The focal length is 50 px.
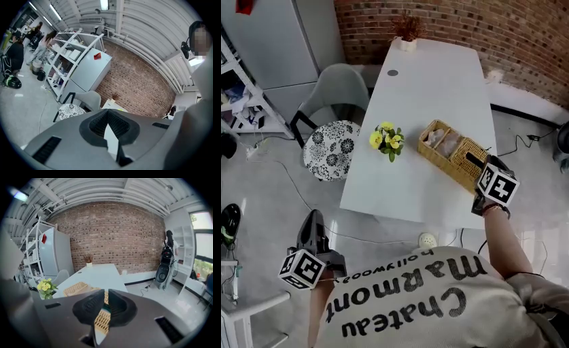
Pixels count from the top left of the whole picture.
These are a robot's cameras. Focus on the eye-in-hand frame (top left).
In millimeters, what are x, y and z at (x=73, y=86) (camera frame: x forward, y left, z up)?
(936, 705, -44)

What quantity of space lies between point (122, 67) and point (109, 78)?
0.544 meters

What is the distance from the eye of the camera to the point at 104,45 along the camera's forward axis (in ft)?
5.478

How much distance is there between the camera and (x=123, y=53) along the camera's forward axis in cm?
158.8

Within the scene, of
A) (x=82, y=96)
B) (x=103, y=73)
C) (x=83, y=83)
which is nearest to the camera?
(x=82, y=96)

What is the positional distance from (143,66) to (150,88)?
30.81 inches

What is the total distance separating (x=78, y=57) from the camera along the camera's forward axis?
1.045 m

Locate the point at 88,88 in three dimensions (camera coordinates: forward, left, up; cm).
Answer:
(91.2, 34.7, -7.1)

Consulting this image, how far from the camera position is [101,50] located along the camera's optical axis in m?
1.493

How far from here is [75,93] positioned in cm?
72.8

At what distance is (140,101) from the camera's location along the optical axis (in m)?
1.404

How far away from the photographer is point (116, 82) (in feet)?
4.967

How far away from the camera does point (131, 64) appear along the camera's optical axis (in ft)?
5.019

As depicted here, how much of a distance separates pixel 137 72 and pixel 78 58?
172.5 centimetres

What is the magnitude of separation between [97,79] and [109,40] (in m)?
1.853

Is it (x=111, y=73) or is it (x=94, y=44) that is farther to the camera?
(x=111, y=73)

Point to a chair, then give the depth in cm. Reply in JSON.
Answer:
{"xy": [89, 99], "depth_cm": 83.7}

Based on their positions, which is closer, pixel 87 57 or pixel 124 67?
pixel 87 57
